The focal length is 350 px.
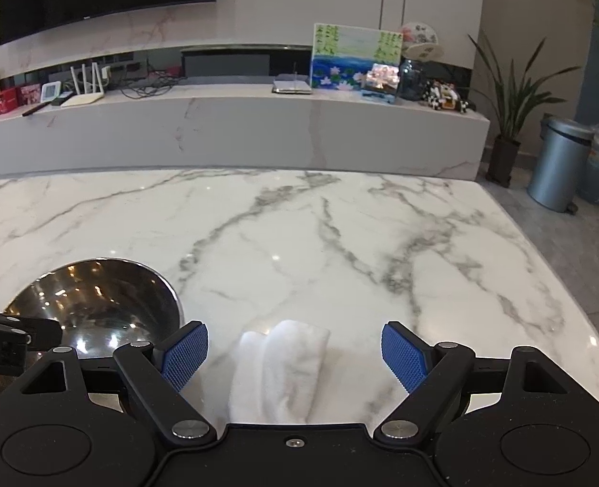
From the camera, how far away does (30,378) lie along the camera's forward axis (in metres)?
0.064

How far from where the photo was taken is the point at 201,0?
1.166m

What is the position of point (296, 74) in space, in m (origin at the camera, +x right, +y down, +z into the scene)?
(-0.014, -0.763, 1.492)

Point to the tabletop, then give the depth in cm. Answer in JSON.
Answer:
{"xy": [346, 231], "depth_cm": 39.1}

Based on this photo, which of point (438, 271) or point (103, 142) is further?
point (103, 142)

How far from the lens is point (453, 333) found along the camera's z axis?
27.5cm

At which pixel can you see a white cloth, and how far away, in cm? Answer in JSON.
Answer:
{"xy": [282, 371], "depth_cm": 21.7}

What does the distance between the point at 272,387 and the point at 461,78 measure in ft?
5.526

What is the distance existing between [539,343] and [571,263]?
1.106 meters

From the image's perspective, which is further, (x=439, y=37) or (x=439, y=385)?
(x=439, y=37)

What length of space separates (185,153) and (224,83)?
0.389 m

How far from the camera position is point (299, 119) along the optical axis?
133.9 cm

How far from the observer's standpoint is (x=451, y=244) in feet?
1.254

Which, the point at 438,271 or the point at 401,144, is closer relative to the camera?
the point at 438,271

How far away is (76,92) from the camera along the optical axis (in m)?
1.360

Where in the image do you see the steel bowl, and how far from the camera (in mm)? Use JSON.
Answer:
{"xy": [103, 302], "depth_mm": 217}

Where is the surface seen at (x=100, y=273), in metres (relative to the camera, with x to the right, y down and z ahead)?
(-0.135, 0.020, 0.216)

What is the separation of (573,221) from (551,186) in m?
0.195

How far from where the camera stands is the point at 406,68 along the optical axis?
1.362 meters

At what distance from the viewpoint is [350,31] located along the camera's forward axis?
1326mm
